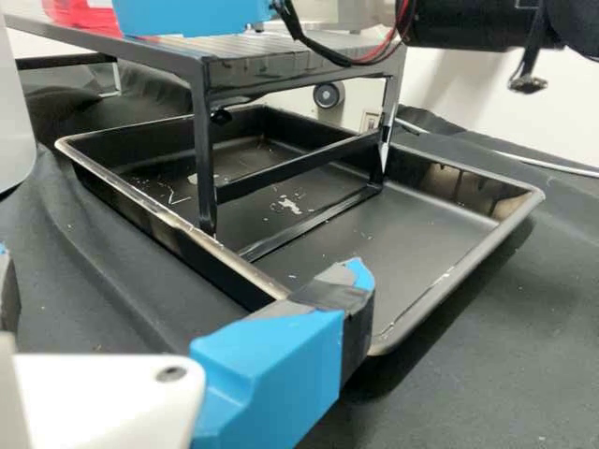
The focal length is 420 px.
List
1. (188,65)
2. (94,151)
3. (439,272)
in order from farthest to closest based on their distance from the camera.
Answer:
(94,151) → (439,272) → (188,65)

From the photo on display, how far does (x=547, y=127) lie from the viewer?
0.579 m

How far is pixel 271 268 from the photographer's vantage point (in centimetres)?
30.9

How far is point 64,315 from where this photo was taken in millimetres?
255

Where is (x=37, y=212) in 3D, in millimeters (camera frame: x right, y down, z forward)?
(-211, -11, 345)

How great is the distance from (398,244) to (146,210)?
20.0cm

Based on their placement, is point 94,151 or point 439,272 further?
point 94,151

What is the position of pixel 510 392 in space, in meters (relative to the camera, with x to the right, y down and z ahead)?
(0.115, 0.090, 0.228)

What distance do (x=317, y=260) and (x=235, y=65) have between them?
0.153 m

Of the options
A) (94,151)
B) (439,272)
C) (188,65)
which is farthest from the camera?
(94,151)

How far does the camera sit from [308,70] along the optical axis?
0.281 m

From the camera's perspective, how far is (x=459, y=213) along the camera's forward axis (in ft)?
1.310

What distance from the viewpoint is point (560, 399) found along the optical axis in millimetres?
227

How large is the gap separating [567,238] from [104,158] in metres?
0.439

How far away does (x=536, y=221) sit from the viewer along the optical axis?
396 mm

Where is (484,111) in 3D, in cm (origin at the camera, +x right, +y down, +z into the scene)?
(27.7, -16.9, 62.6)

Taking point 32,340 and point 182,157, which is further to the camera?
point 182,157

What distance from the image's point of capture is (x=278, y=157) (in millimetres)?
504

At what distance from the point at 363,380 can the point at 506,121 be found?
20.49 inches

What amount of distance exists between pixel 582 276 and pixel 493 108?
365 mm

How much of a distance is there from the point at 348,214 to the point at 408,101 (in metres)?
0.396

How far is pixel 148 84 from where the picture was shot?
69.5cm

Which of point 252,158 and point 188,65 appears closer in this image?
point 188,65
